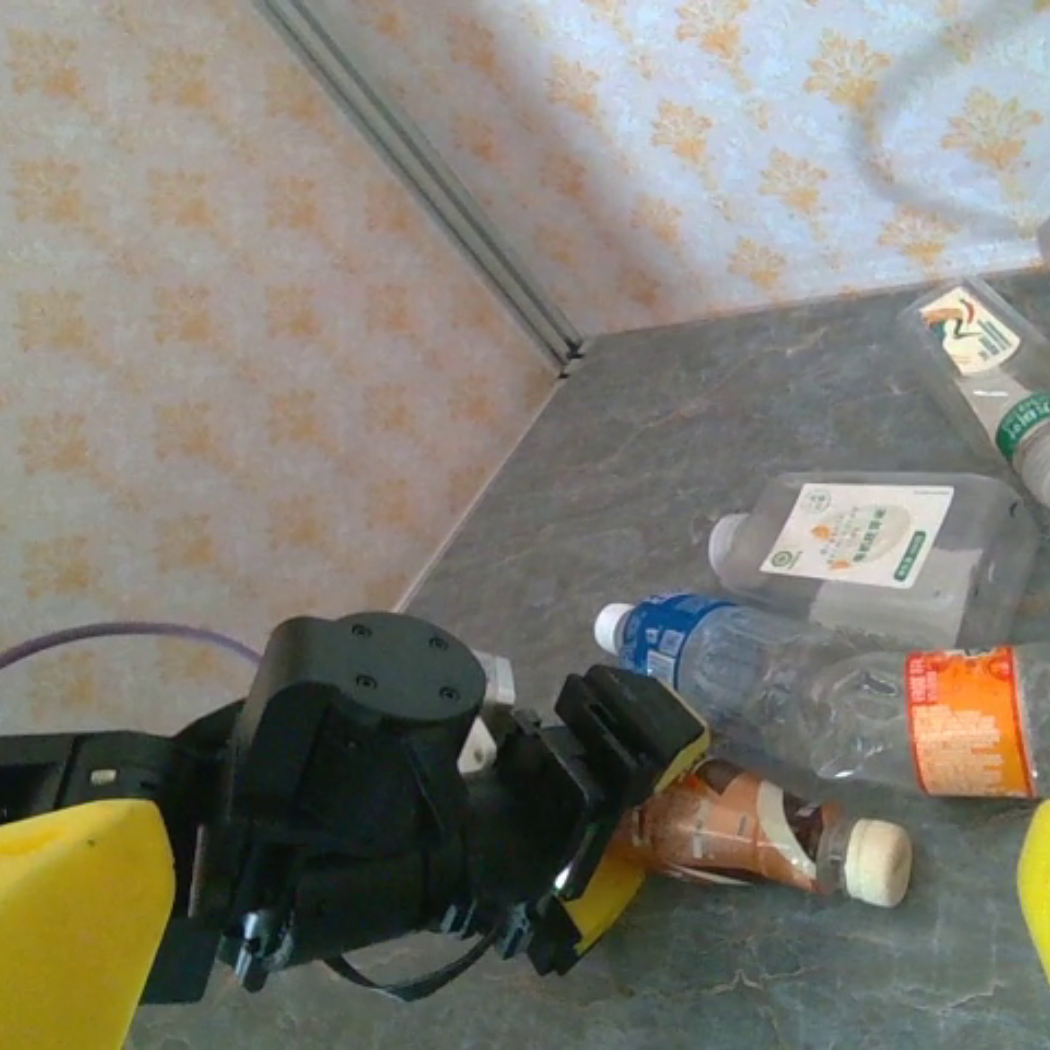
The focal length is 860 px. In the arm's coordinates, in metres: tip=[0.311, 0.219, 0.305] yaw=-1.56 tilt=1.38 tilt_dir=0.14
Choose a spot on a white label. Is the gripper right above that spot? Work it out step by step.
White label: pixel (854, 534)
Spot straight below the gripper: below the picture
Offset right in the picture ≈ 0.000 m
Offset up in the picture ≈ 0.276 m
Picture right, in the arm's axes = (cos(yaw), sin(yaw)) = (cos(-1.56), sin(-1.56)) = (0.011, -1.000)
Picture up, in the arm's axes = (-sin(yaw), cos(yaw)) = (1.000, 0.011)
Move = offset right * picture right + offset up * picture up = 0.000 * (0.011, -1.000) + 0.276 * (1.000, 0.011) = (0.276, 0.003) m
Goal = tip + move = (0.311, 0.219) + (0.276, 0.003) = (0.587, 0.222) m
Length of the move = sqrt(0.276^2 + 0.003^2) = 0.276 m
Lined up (within 0.02 m)? 0.276 >= 0.02, so no
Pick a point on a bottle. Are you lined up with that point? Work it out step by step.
Bottle: pixel (913, 558)
Spot straight below the gripper: below the picture
Offset right in the picture ≈ 0.022 m
Offset up in the picture ≈ 0.244 m
Picture right, in the arm's axes = (cos(yaw), sin(yaw)) = (cos(-1.56), sin(-1.56)) = (0.011, -1.000)
Picture up, in the arm's axes = (-sin(yaw), cos(yaw)) = (1.000, 0.011)
Move = offset right * picture right + offset up * picture up = 0.022 * (0.011, -1.000) + 0.244 * (1.000, 0.011) = (0.244, -0.019) m
Goal = tip + move = (0.311, 0.219) + (0.244, -0.019) = (0.555, 0.200) m
Length of the move = sqrt(0.244^2 + (-0.019)^2) = 0.245 m
Lined up (within 0.02 m)? 0.245 >= 0.02, so no
